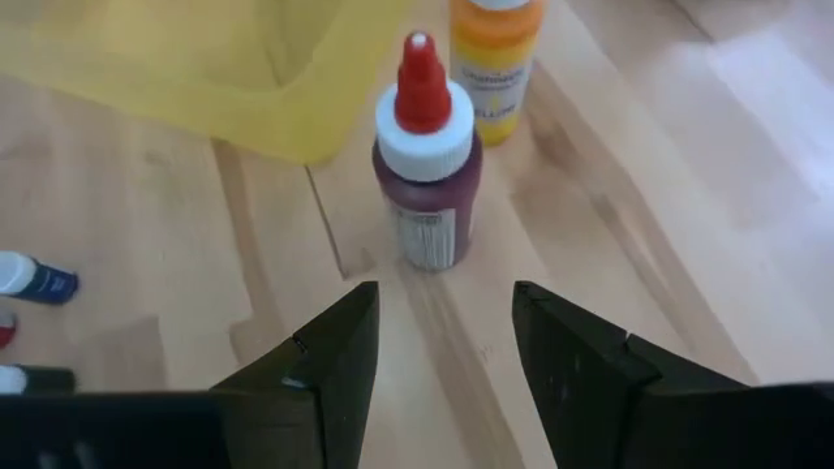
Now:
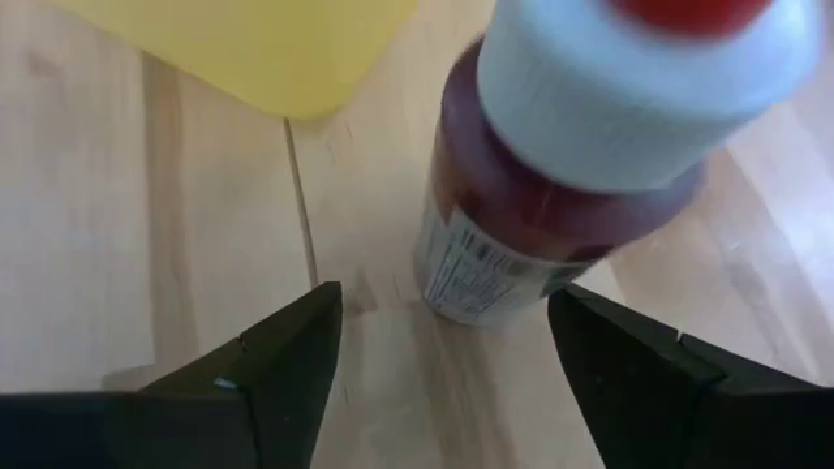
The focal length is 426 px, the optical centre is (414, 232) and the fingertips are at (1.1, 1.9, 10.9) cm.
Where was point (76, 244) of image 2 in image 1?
[193, 259]
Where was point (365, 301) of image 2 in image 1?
[368, 263]
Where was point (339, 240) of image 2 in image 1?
[348, 231]
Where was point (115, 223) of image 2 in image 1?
[214, 244]
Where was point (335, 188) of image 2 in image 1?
[341, 200]
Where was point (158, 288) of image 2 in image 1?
[247, 276]
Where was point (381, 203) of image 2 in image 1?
[370, 205]
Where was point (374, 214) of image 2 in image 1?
[367, 212]
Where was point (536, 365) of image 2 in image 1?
[477, 285]
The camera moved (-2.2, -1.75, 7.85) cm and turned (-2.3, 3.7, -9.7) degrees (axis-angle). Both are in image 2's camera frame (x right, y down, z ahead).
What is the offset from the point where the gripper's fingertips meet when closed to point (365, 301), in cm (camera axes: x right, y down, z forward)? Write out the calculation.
In image 1: (368, 263)
Lens distortion: small
Without the rotation = (368, 263) rotated by (2.3, -3.7, 9.7) degrees = (337, 236)
Disparity in y = 236 - 301 = -65 px
Pixels from centre = 236 - 232 = 4 px
Depth = (focal length * move down - pixels from centre * move ahead) / disparity = (426 * (-1.75) - 4 * 7.85) / (-65) = (-745.5 - 31.4) / (-65) = -776.9 / (-65) = 12.0 cm
Right of the camera = (x - centre x) * depth / focal length = (365 - 414) * 12.0 / 426 = -1.4 cm
Down from the camera = (y - centre y) * depth / focal length = (301 - 232) * 12.0 / 426 = 1.9 cm
Offset = (right, down, depth) - fingertips = (-1.4, 1.9, 12.0) - (1.1, 1.9, 10.9) = (-2.5, 0.0, 1.1) cm
If I closed now, would that point be between the fingertips? maybe
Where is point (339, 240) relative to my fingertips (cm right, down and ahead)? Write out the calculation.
In image 1: (348, 231)
Lens distortion: small
Without the rotation = (348, 231) rotated by (2.3, -3.7, 9.7) degrees = (322, 200)
Disparity in y = 200 - 240 = -40 px
Pixels from centre = 200 - 232 = -32 px
Depth = (focal length * move down - pixels from centre * move ahead) / disparity = (426 * (-1.75) - (-32) * 7.85) / (-40) = (-745.5 - (-251.2)) / (-40) = -494.3 / (-40) = 12.4 cm
Right of the camera = (x - centre x) * depth / focal length = (339 - 414) * 12.4 / 426 = -2.2 cm
Down from the camera = (y - centre y) * depth / focal length = (240 - 232) * 12.4 / 426 = 0.2 cm
Offset = (right, down, depth) - fingertips = (-2.2, 0.2, 12.4) - (1.1, 1.9, 10.9) = (-3.3, -1.7, 1.5) cm
If I closed now, would that point be between the fingertips? no
